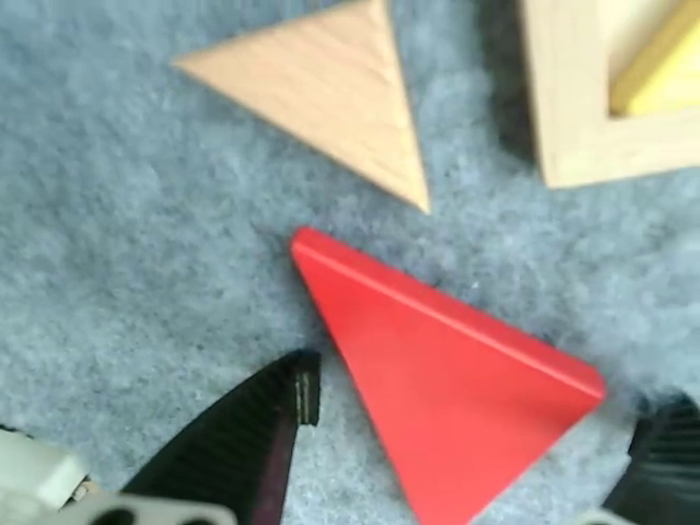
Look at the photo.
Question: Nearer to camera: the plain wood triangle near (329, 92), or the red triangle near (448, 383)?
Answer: Pretty sure it's the plain wood triangle.

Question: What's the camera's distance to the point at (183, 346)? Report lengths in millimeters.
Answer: Estimated at 119 mm.

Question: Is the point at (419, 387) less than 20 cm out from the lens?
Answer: Yes

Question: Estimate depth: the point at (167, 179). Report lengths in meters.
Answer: 0.098 m, roughly.

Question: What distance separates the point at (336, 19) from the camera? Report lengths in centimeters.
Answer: Roughly 7.1 cm from the viewpoint.

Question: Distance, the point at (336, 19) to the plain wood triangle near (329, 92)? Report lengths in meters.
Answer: About 0.010 m.

